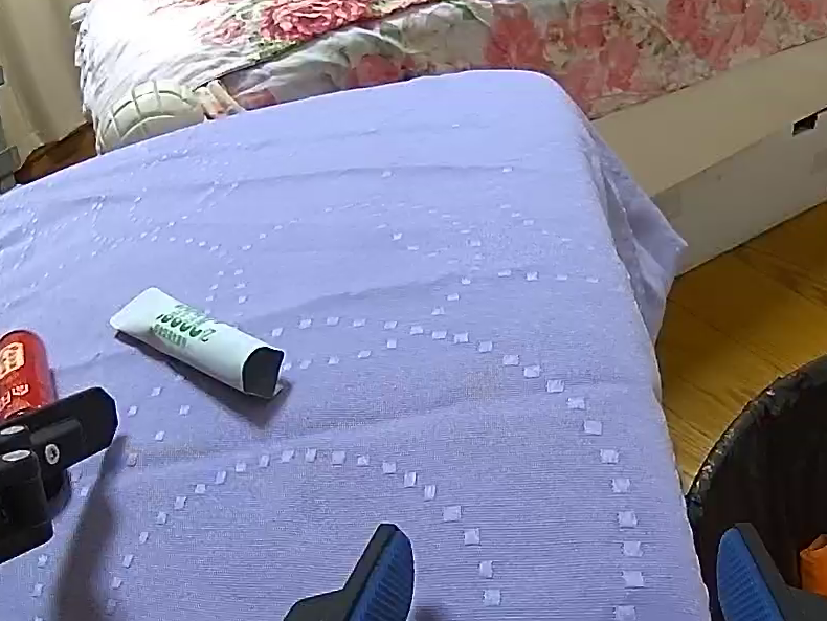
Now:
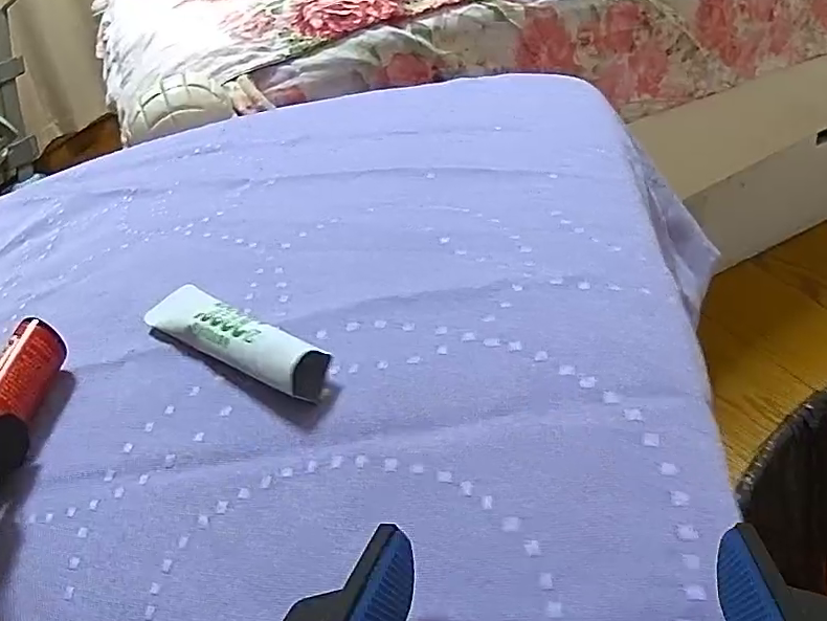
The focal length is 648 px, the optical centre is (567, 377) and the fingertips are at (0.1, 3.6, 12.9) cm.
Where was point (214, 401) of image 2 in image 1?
[174, 401]
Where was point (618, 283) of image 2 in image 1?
[565, 273]
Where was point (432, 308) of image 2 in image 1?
[383, 303]
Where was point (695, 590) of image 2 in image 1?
[634, 577]
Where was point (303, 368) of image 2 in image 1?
[252, 364]
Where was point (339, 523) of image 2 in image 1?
[289, 516]
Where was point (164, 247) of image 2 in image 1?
[132, 253]
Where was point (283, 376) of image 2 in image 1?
[235, 373]
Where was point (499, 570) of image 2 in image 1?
[439, 558]
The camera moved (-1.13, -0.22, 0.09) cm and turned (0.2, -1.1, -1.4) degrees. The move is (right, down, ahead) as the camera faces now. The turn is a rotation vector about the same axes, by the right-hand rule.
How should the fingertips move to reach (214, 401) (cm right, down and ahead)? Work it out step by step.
In image 1: (174, 401)
Lens distortion: too large to triangulate
Depth ≈ 17.4 cm
Right of the camera ≈ -10.6 cm
Down from the camera ≈ 0.7 cm
Offset = (right, down, depth) − fingertips = (-10.6, 0.7, 17.4) − (0.1, 3.6, 12.9) = (-10.7, -2.9, 4.5) cm
If I closed now, would that point be between the fingertips? no
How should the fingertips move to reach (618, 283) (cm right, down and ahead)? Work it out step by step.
In image 1: (565, 273)
Lens distortion: small
With the camera's turn undone = (565, 273) rotated by (-0.2, 1.1, 1.4) degrees = (580, 275)
Shift in x = 580 − 618 = -38 px
Pixels from centre = 580 − 567 = 13 px
Depth = (focal length × move right − pixels from centre × move ahead) ÷ shift = (648 × (-1.13) − 13 × 0.09) ÷ (-38) = (-732.24 − 1.17) ÷ (-38) = -733.41 ÷ (-38) = 19.3 cm
Right of the camera = (x − centre x) × depth ÷ focal length = (618 − 567) × 19.3 ÷ 648 = 1.5 cm
Down from the camera = (y − centre y) × depth ÷ focal length = (283 − 377) × 19.3 ÷ 648 = -2.8 cm
Offset = (right, down, depth) − fingertips = (1.5, -2.8, 19.3) − (0.1, 3.6, 12.9) = (1.4, -6.4, 6.4) cm
If I closed now, would that point be between the fingertips? no
